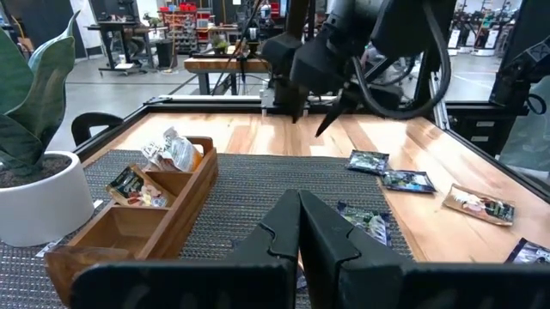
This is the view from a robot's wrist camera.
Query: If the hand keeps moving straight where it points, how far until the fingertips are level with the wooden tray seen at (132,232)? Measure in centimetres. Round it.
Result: About 16 centimetres.
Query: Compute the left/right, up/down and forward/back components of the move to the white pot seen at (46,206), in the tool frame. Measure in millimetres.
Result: Move the gripper 263 millimetres left, 98 millimetres down and 168 millimetres forward.
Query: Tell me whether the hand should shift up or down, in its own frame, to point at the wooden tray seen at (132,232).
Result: Move the gripper down.
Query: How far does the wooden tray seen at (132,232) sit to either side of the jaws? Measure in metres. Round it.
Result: Maybe 0.17 metres left.
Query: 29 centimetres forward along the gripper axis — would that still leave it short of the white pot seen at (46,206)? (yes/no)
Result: No
